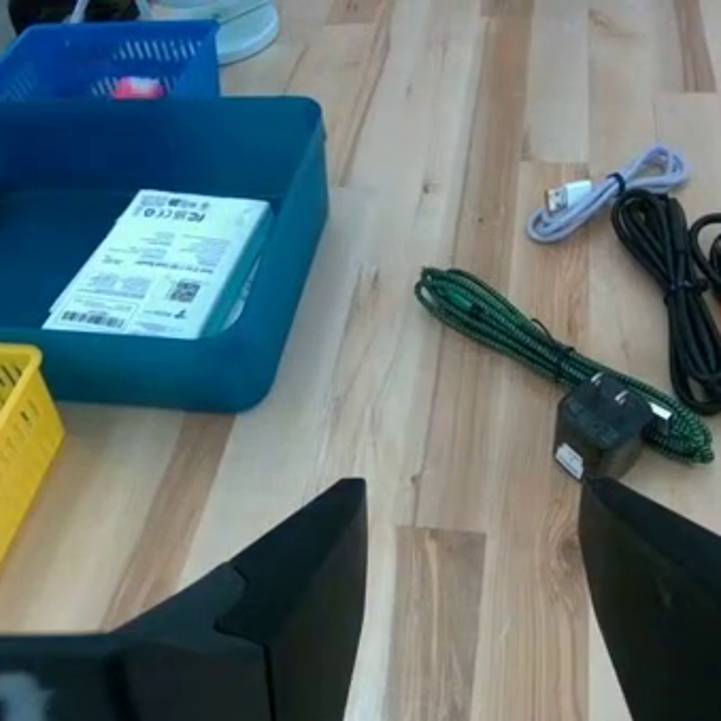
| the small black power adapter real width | 4.1 cm |
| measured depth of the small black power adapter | 28.6 cm |
